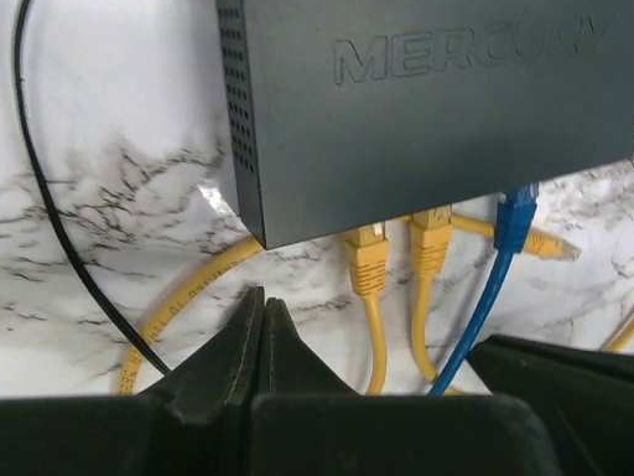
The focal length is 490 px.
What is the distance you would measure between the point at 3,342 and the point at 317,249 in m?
0.109

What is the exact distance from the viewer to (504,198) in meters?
0.201

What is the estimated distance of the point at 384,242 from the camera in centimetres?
17.2

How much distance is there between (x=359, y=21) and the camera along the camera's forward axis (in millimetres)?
127

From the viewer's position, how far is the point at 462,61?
0.146 m

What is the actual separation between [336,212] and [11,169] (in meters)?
0.092

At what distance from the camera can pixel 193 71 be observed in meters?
0.138

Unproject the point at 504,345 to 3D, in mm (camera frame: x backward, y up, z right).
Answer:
(-225, -49, 86)

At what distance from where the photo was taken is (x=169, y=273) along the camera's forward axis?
0.160m

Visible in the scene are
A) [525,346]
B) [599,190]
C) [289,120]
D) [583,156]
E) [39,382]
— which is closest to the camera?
[289,120]

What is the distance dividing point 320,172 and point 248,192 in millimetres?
22

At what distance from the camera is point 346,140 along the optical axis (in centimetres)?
13.9

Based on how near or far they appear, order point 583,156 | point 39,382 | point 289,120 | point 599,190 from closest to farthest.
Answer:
point 289,120
point 39,382
point 583,156
point 599,190

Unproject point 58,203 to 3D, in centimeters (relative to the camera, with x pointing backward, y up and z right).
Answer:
(-13.6, 1.0, -7.5)

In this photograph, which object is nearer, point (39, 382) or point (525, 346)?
point (39, 382)

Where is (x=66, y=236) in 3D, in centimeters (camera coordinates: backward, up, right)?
(-14.0, 0.1, -7.5)

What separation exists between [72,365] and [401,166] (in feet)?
0.415

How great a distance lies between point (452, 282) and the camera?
222 mm

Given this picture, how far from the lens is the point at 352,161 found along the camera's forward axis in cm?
14.3

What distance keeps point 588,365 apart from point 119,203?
7.53 inches

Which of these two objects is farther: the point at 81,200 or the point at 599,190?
the point at 599,190

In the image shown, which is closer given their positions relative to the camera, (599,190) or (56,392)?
(56,392)
